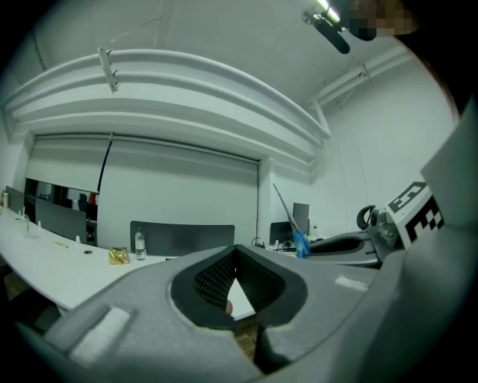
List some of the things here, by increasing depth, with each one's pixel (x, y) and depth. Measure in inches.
- clear plastic bottle: [140, 253]; 21.8 in
- white roller blind: [143, 182]; 35.4 in
- black computer monitor: [300, 213]; 44.3 in
- black computer monitor: [281, 232]; 47.2 in

